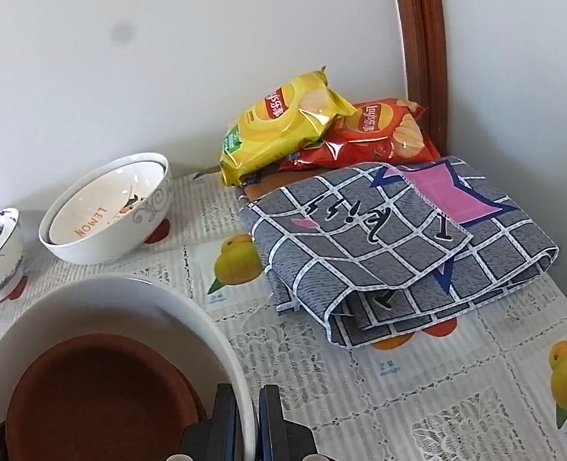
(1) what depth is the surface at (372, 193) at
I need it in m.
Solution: 0.340
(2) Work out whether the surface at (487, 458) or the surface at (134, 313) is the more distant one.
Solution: surface at (487, 458)
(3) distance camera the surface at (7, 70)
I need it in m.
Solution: 0.362
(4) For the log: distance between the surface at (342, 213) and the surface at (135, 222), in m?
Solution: 0.217
